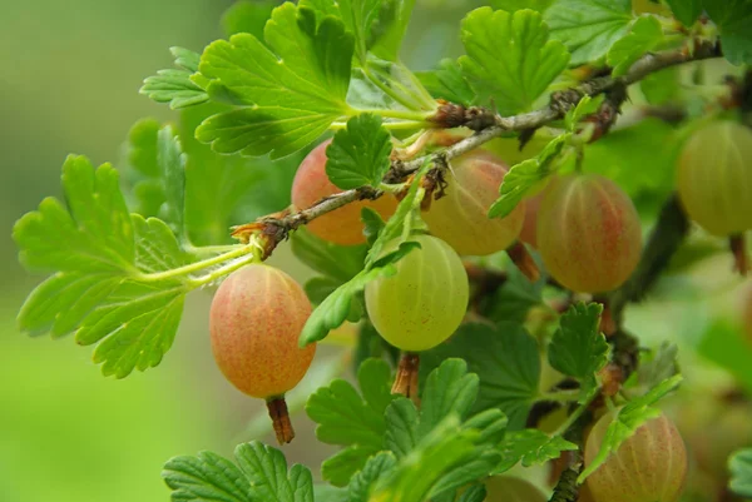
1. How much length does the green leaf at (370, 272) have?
It's about 3 cm long.
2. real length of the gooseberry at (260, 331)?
around 2 cm
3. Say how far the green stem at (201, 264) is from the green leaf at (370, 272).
That's roughly 3 cm.
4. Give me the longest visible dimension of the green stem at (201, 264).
close to 2 cm
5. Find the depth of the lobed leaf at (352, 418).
Close to 19 cm.
